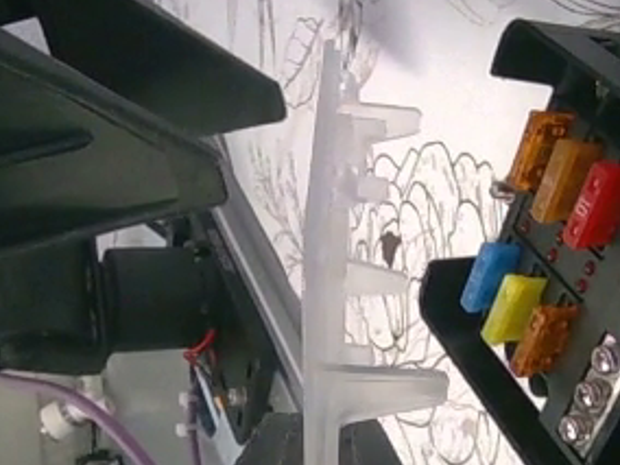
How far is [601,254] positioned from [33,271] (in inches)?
14.52

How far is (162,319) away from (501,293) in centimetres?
33.4

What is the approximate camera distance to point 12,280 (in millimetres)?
473

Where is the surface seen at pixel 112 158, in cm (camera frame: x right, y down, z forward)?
(-4.9, -1.8, 21.7)

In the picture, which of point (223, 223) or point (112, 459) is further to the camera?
point (112, 459)

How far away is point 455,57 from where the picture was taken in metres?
0.287

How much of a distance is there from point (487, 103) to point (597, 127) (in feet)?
0.292

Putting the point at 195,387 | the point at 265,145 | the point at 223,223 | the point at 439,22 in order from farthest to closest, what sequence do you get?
the point at 195,387 > the point at 223,223 > the point at 265,145 > the point at 439,22

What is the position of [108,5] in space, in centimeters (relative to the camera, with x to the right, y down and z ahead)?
(-6.8, -7.6, 30.1)

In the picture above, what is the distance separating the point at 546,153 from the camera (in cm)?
19.6

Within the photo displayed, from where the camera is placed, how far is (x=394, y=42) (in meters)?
0.326

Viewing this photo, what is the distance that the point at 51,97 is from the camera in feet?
0.697

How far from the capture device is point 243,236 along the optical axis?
1.644 ft

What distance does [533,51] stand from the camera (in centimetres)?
20.3

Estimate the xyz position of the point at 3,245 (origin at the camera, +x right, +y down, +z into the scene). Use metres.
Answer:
(-0.078, 0.004, 0.220)

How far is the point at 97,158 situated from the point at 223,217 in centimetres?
31.3

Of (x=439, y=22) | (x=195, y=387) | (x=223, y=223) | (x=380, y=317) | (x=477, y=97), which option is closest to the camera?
(x=477, y=97)

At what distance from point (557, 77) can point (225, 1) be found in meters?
0.346

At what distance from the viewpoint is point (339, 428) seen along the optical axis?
130mm

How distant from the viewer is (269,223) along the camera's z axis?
454mm

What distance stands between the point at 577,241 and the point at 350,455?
3.35 inches

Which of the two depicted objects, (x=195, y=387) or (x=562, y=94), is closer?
(x=562, y=94)

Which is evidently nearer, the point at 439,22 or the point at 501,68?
the point at 501,68
